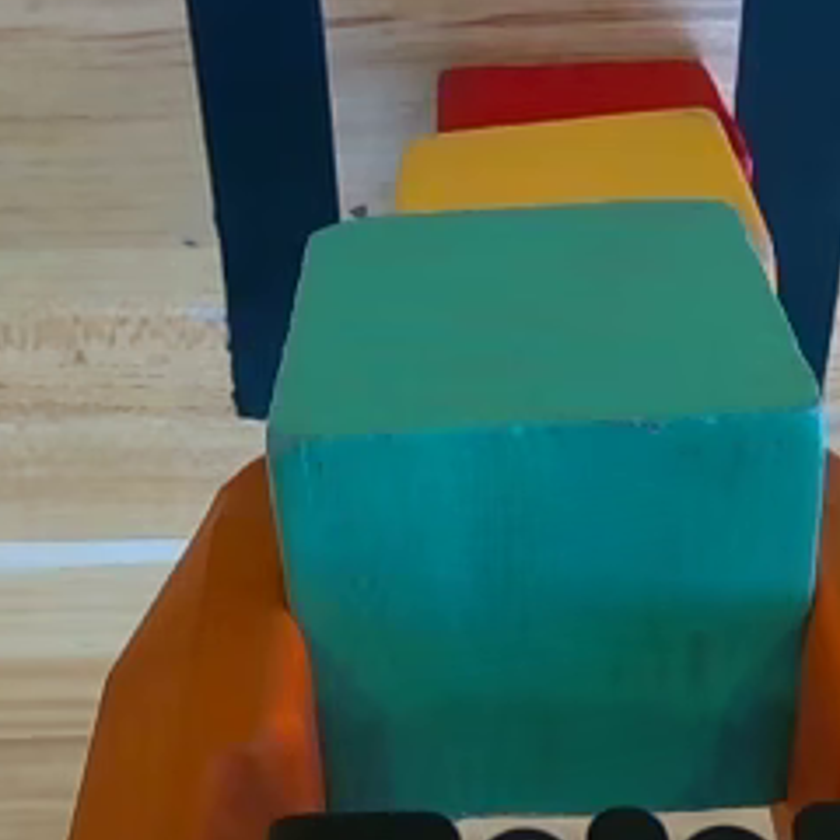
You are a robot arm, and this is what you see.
Q: I'm about to grab the teal-green cube at (547, 425). How wide is it? No need to be exact. Tell me briefly.
A: Edge to edge, the teal-green cube at (547, 425) spans 4 cm.
Q: What's the depth to the teal-green cube at (547, 425)? No need to be exact. Answer in a sentence.
A: The image puts the teal-green cube at (547, 425) at a depth of 10 cm.
